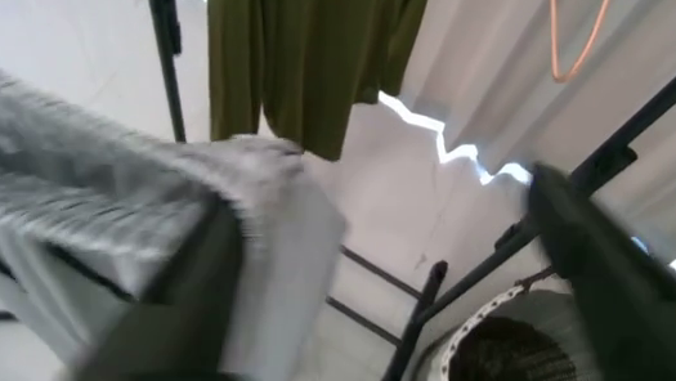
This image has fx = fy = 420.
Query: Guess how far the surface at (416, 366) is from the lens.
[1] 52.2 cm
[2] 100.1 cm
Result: [2] 100.1 cm
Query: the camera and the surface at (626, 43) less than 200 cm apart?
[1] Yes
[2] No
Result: [1] Yes
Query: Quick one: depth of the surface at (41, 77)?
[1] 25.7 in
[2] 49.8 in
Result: [2] 49.8 in
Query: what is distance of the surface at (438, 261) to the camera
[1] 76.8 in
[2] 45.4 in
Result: [2] 45.4 in
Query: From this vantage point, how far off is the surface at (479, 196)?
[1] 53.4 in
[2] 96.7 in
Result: [1] 53.4 in
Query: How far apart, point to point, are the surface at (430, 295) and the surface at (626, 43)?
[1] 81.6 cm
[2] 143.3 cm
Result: [1] 81.6 cm
